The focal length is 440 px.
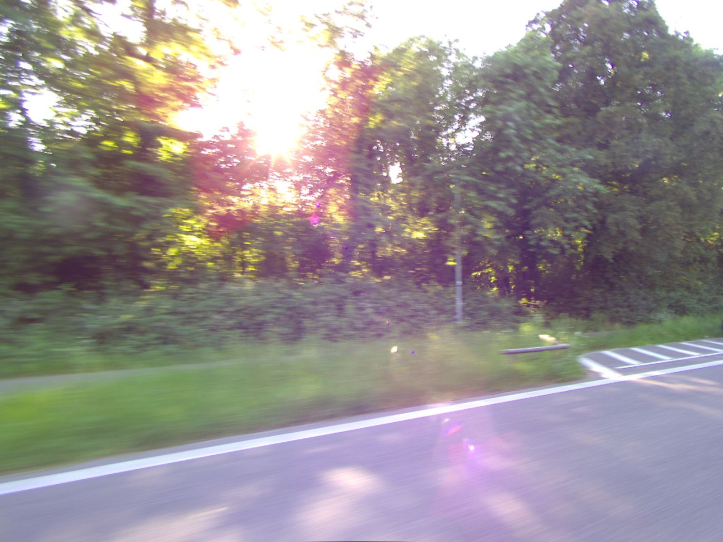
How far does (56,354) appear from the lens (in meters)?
9.64

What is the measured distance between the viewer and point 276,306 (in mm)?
12756

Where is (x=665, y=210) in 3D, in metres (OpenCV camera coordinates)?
(11.60, -2.22, 17.01)

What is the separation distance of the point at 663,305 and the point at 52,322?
2574 centimetres

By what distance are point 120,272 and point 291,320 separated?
4935 millimetres

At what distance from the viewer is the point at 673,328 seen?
1490 centimetres

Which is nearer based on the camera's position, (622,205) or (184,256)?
(184,256)

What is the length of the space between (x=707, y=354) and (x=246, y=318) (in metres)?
11.3

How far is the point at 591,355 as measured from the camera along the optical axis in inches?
401

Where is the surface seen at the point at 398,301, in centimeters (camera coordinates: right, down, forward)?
(125, 97, 1500)

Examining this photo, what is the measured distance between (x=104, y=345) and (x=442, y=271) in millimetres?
12806

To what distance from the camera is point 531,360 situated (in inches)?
309

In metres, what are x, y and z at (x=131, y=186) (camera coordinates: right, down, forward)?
(-7.44, -2.63, 14.42)

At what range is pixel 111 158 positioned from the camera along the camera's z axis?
14542 millimetres

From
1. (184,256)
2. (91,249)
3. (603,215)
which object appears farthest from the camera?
(603,215)

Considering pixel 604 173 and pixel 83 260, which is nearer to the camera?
pixel 83 260

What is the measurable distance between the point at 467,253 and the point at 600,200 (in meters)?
6.90

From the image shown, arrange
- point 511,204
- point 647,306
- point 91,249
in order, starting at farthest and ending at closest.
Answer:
1. point 647,306
2. point 511,204
3. point 91,249

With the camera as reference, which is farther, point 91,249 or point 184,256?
point 184,256

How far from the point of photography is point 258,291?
13504 millimetres

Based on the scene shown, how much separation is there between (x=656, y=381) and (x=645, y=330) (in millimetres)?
8809

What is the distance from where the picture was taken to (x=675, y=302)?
79.9 ft

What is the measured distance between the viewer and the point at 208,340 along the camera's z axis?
37.3 feet
